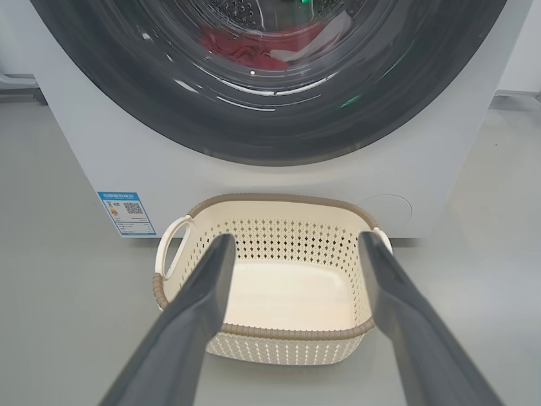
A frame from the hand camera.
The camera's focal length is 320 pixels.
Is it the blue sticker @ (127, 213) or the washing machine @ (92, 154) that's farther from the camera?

The blue sticker

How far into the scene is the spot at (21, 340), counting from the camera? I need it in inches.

Roughly 18.4 in

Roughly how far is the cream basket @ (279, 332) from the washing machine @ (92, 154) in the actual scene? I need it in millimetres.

Roughly 356 mm

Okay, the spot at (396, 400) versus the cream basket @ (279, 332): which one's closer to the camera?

The cream basket @ (279, 332)

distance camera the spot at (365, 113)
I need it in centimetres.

Roughly 34.8 cm

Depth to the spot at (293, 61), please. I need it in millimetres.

Roughly 382 mm

